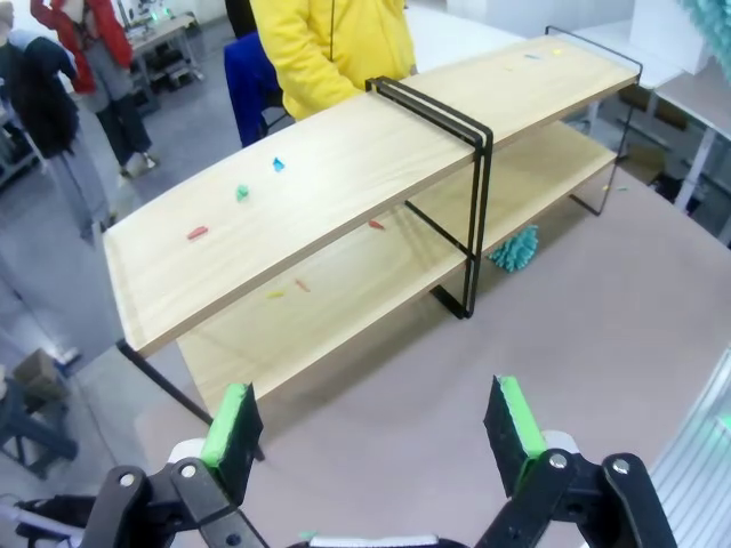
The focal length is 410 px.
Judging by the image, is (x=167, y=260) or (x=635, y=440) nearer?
(x=167, y=260)

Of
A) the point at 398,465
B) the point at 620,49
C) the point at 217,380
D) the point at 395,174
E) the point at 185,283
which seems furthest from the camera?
the point at 620,49

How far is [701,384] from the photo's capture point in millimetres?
538

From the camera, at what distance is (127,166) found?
243.3 cm

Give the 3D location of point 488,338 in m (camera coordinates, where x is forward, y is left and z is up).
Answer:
(0.661, -0.203, -0.097)

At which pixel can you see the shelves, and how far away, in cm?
(344, 160), 43.7 cm

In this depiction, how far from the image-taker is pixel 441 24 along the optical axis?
159.3cm

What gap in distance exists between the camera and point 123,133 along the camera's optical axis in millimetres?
2244

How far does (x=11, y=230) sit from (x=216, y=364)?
3404 mm

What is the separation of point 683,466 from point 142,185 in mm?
2929

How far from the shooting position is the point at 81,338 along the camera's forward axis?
174.8 centimetres

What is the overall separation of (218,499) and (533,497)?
7.2 cm

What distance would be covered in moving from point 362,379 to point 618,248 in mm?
572

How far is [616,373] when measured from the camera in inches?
23.03

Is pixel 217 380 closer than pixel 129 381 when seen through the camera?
Yes

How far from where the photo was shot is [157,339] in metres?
0.328

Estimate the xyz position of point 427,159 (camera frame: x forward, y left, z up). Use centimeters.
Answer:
(42.2, -6.6, 12.8)

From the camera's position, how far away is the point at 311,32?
681mm
